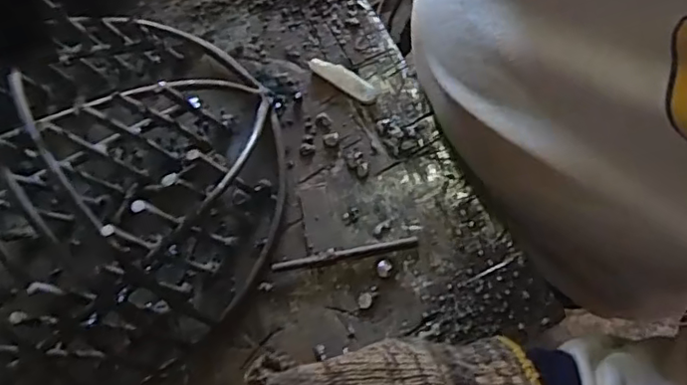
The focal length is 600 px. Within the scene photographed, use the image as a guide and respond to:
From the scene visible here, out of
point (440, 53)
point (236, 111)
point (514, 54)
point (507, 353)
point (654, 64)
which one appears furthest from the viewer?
point (236, 111)

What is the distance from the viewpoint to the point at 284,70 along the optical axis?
1.283 ft

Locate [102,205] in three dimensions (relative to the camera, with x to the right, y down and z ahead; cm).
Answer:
(-15.2, 0.8, 38.2)

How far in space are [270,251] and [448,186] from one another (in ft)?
0.372

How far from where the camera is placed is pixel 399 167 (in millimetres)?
365

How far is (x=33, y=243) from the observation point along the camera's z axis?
0.376 metres

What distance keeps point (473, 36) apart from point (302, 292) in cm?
17.5

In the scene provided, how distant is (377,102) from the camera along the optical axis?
37.7cm

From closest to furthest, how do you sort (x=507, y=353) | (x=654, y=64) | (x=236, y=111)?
(x=654, y=64) < (x=507, y=353) < (x=236, y=111)

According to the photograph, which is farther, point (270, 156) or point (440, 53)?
point (270, 156)

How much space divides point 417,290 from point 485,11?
16.1 centimetres

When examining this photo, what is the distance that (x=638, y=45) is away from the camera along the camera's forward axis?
19.8 cm

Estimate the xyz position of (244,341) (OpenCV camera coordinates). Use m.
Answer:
(-0.057, 0.087, 0.352)

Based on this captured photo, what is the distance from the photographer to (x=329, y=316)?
0.350 metres

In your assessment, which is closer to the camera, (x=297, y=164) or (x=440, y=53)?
(x=440, y=53)

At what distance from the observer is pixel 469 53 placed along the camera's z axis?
286mm

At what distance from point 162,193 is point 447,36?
20.0cm

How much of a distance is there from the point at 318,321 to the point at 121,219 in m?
0.138

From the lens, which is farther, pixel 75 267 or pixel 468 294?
pixel 75 267

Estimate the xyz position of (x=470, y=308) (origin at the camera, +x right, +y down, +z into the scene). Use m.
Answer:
(0.072, 0.066, 0.338)

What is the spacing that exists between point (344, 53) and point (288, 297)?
159 millimetres

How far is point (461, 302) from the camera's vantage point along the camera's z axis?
340 millimetres

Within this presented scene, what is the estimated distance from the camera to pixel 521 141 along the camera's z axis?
26.9 centimetres
